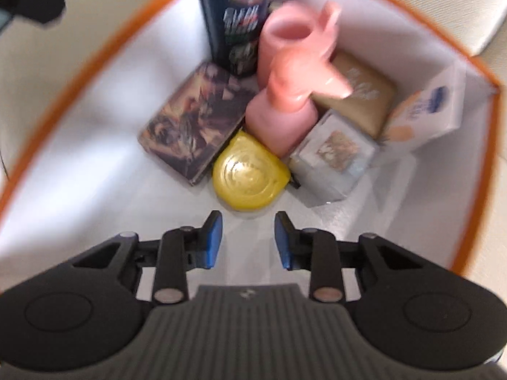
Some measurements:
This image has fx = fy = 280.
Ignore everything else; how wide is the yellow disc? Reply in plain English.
The true width of the yellow disc is 56 mm.
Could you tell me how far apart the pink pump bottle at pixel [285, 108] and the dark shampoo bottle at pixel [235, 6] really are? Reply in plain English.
The segment joining the pink pump bottle at pixel [285, 108] and the dark shampoo bottle at pixel [235, 6] has a length of 80 mm.
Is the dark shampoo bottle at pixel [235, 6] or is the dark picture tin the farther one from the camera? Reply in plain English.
Of the pair the dark shampoo bottle at pixel [235, 6] and the dark picture tin, the one farther out is the dark picture tin.
